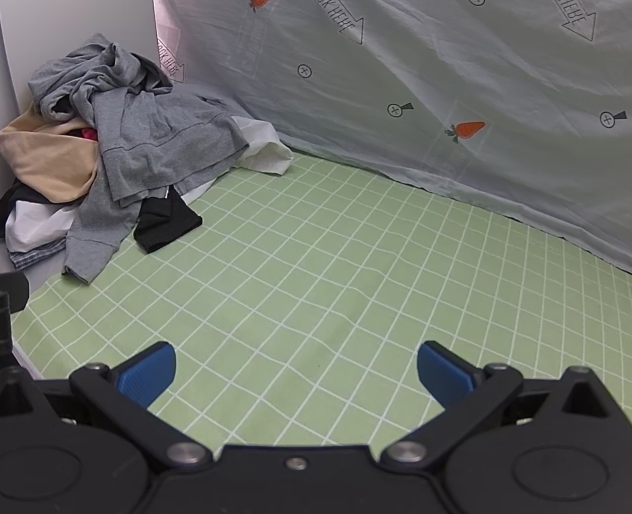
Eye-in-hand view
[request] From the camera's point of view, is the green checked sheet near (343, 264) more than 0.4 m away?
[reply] Yes
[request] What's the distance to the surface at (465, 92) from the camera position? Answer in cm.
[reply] The depth is 56.7 cm.
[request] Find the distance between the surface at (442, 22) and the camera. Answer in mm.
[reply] Estimated at 509 mm.
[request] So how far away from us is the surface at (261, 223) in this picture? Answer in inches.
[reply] 22.8 in from the camera.
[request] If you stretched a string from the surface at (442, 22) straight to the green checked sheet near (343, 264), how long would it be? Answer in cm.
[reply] About 43.2 cm, straight-line.
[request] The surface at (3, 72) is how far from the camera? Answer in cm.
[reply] 47.6 cm, roughly.
